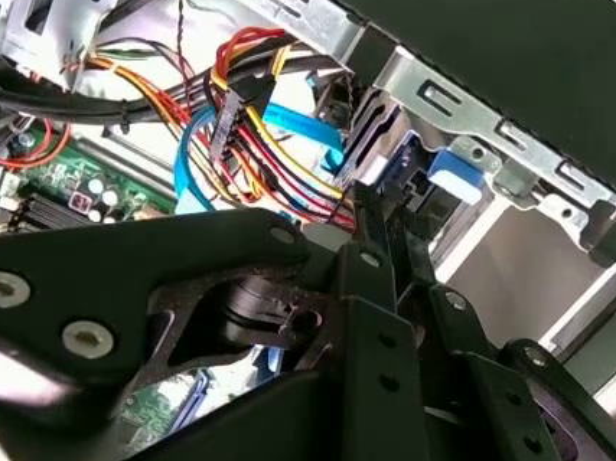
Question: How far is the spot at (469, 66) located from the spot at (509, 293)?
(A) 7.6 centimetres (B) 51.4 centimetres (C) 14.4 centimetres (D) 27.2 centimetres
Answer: (C) 14.4 centimetres

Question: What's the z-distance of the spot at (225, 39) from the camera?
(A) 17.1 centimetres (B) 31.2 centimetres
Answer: (B) 31.2 centimetres

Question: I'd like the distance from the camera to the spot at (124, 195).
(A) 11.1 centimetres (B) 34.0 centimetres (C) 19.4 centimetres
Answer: (B) 34.0 centimetres

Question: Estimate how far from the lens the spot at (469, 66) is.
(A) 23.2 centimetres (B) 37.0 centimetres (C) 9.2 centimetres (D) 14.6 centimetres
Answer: (D) 14.6 centimetres

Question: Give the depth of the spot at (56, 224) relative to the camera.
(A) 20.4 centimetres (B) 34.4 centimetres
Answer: (B) 34.4 centimetres

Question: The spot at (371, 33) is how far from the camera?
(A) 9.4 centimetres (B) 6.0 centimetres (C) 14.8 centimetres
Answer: (C) 14.8 centimetres

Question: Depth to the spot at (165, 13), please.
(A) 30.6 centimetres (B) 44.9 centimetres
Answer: (A) 30.6 centimetres

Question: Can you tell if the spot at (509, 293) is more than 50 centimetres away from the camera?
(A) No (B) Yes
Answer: (A) No

